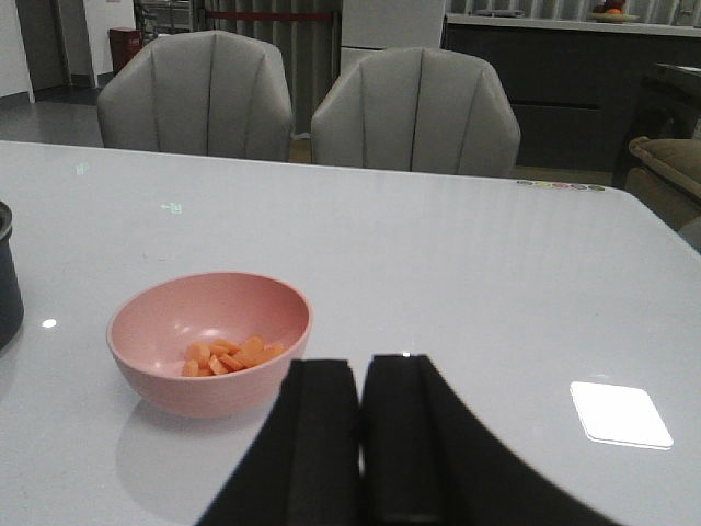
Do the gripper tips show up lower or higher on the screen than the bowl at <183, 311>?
lower
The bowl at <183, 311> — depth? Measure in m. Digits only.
0.414
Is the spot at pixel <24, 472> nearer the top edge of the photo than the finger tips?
no
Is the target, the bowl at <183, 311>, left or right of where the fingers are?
left
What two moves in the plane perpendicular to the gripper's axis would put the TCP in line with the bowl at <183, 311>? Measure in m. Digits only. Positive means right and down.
(-0.131, 0.118)
